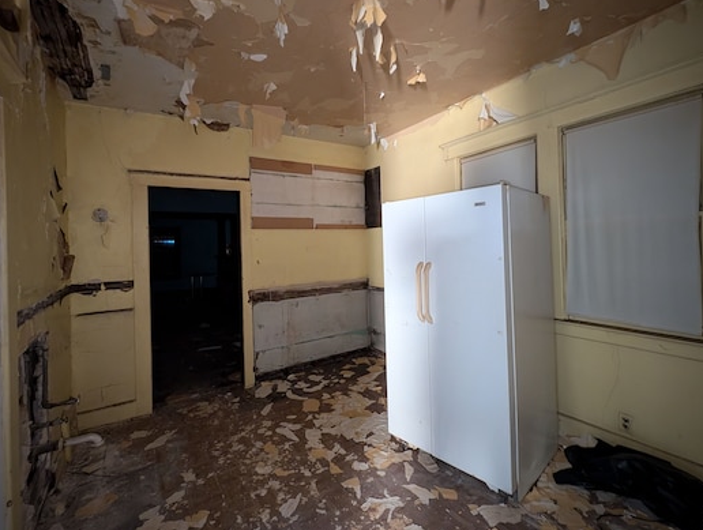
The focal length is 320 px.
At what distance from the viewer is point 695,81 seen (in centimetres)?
168

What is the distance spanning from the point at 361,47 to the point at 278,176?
1797 millimetres

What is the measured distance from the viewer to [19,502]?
4.44 ft

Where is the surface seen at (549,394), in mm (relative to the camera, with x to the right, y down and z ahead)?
(1312, 846, 2219)

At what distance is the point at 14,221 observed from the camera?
1.32 metres

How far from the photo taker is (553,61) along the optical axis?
218 centimetres

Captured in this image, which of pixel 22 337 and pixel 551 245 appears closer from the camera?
pixel 22 337

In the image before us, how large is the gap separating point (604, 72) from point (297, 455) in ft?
10.6

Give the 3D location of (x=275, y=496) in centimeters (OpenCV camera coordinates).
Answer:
(-44, 133, 191)

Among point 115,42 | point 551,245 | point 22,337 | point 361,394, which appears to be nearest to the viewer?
point 22,337

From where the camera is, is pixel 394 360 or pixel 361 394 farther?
pixel 361 394

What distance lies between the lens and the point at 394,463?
2198 mm

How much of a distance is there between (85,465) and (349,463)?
1.78 meters

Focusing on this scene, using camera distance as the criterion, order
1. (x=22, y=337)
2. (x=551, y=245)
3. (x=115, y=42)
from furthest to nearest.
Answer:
1. (x=551, y=245)
2. (x=115, y=42)
3. (x=22, y=337)

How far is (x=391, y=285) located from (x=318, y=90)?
1.67 meters

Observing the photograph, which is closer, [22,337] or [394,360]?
[22,337]

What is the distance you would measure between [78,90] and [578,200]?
3712mm

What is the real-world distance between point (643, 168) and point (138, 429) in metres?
3.99

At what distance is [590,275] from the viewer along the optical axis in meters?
2.18

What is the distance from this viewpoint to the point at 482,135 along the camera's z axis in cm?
268

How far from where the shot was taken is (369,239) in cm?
416

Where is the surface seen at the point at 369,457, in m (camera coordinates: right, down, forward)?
(0.12, 1.29, 2.26)

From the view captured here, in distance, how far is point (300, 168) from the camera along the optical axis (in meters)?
3.56
